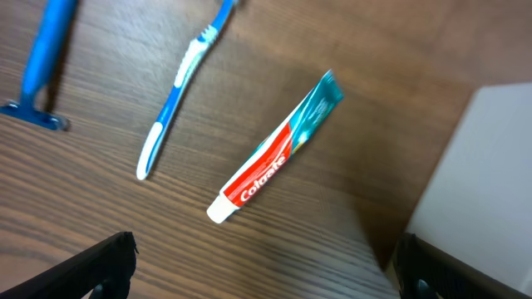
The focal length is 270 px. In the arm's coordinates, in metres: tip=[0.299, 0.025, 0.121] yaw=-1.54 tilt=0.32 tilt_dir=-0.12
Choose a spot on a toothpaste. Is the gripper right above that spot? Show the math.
Toothpaste: pixel (274, 162)
Going straight down, the gripper lands at: (258, 175)
Gap right in the image ≈ 0.012 m
Gap up in the image ≈ 0.010 m
Image right, in the arm's axes = (cos(yaw), sin(yaw)) = (cos(-1.54), sin(-1.54)) = (0.031, -1.000)
Image up, in the arm's axes = (-sin(yaw), cos(yaw)) = (1.000, 0.031)
Move = gap right · image right + gap up · image up = 0.012 · (0.031, -1.000) + 0.010 · (1.000, 0.031) = (0.010, -0.012) m
Goal = tip + move = (0.299, 0.025) + (0.010, -0.012) = (0.309, 0.013) m
Distance to move = √(0.010² + (-0.012)²) = 0.016 m
Lined up (within 0.02 m)? 0.016 < 0.02, so yes
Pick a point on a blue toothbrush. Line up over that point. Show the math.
Blue toothbrush: pixel (179, 91)
Going straight down, the gripper lands at: (258, 175)
Gap right in the image ≈ -0.059 m
Gap up in the image ≈ 0.062 m
Image right, in the arm's axes = (cos(yaw), sin(yaw)) = (cos(-1.54), sin(-1.54)) = (0.031, -1.000)
Image up, in the arm's axes = (-sin(yaw), cos(yaw)) = (1.000, 0.031)
Move = gap right · image right + gap up · image up = -0.059 · (0.031, -1.000) + 0.062 · (1.000, 0.031) = (0.060, 0.061) m
Goal = tip + move = (0.299, 0.025) + (0.060, 0.061) = (0.359, 0.086) m
Distance to move = √(0.060² + 0.061²) = 0.086 m
Lined up before moving (within 0.02 m)? 0.086 ≥ 0.02, so no
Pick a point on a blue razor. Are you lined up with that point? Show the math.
Blue razor: pixel (41, 67)
Going straight down, the gripper lands at: (258, 175)
Gap right in the image ≈ -0.154 m
Gap up in the image ≈ 0.078 m
Image right, in the arm's axes = (cos(yaw), sin(yaw)) = (cos(-1.54), sin(-1.54)) = (0.031, -1.000)
Image up, in the arm's axes = (-sin(yaw), cos(yaw)) = (1.000, 0.031)
Move = gap right · image right + gap up · image up = -0.154 · (0.031, -1.000) + 0.078 · (1.000, 0.031) = (0.073, 0.156) m
Goal = tip + move = (0.299, 0.025) + (0.073, 0.156) = (0.372, 0.181) m
Distance to move = √(0.073² + 0.156²) = 0.172 m
Lined up (within 0.02 m)? 0.172 ≥ 0.02, so no
